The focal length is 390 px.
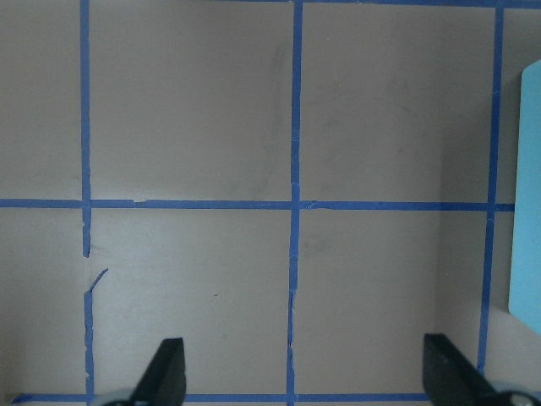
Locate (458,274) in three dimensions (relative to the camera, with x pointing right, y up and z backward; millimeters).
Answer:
(228, -87, -481)

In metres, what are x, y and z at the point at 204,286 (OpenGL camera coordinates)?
(-0.082, -0.100, -0.475)

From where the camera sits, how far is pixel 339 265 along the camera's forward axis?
47.7 centimetres

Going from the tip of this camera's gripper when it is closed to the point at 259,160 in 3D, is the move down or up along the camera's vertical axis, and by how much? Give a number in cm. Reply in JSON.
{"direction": "up", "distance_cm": 10.8}

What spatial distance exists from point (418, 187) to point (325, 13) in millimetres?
231

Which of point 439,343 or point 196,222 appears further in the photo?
point 196,222

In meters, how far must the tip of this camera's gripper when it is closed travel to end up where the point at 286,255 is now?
0.314

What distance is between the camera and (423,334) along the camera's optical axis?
1.596 ft

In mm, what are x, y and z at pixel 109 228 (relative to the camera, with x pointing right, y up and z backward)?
(-193, -31, -467)

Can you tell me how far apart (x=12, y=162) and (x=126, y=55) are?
0.183m

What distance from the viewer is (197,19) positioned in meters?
0.449

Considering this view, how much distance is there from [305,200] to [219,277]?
14.0 cm

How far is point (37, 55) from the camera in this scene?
0.448m

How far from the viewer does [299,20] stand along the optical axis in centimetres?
45.3

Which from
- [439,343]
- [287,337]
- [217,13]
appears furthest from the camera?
[287,337]

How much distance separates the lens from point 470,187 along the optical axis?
47.3cm

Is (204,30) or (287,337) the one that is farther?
(287,337)

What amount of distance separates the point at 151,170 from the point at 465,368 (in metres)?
0.408

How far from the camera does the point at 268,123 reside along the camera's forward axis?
461 mm

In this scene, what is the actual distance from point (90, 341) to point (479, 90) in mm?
555

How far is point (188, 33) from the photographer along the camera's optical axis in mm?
451

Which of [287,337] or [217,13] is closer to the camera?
[217,13]

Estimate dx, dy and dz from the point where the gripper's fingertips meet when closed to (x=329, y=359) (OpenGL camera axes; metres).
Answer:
(0.059, -0.136, -0.326)

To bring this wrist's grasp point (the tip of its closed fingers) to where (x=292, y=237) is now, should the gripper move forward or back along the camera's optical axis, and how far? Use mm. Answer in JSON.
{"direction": "forward", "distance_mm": 313}

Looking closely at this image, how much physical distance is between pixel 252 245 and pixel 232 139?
5.06 inches

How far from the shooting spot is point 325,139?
464 millimetres

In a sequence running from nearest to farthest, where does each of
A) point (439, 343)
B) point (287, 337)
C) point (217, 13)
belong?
point (439, 343)
point (217, 13)
point (287, 337)
